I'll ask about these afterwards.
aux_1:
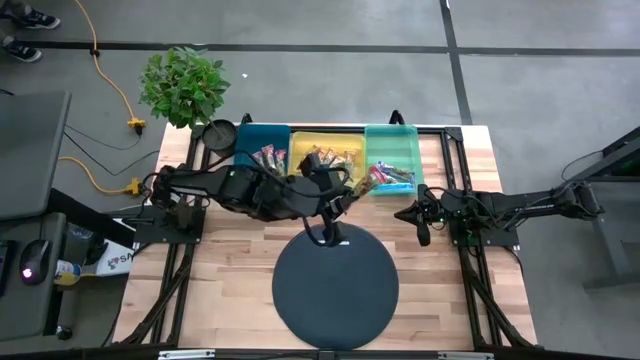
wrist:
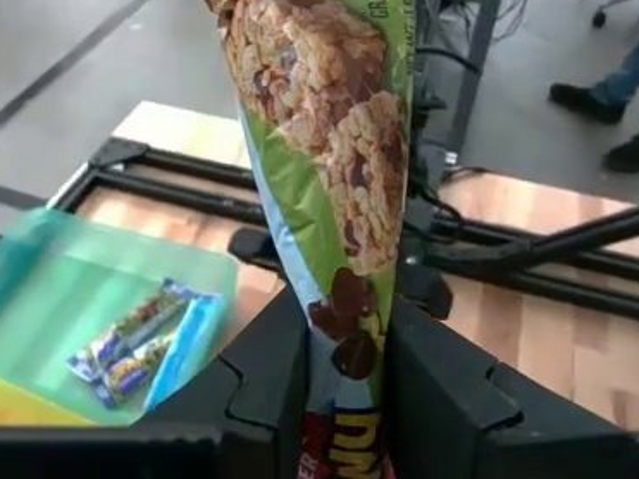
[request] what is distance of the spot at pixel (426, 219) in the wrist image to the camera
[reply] The camera is 63.0 centimeters from the spot at pixel (426, 219) in the wrist image.
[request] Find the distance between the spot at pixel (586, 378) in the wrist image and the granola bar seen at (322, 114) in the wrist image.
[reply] Just about 55.5 centimeters.
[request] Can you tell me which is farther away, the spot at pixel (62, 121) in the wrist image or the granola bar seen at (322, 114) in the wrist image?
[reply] The farther one is the spot at pixel (62, 121) in the wrist image.
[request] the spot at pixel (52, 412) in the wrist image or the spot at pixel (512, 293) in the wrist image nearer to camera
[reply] Should be the spot at pixel (52, 412) in the wrist image.
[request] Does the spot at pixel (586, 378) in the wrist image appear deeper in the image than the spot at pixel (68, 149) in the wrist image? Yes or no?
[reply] no
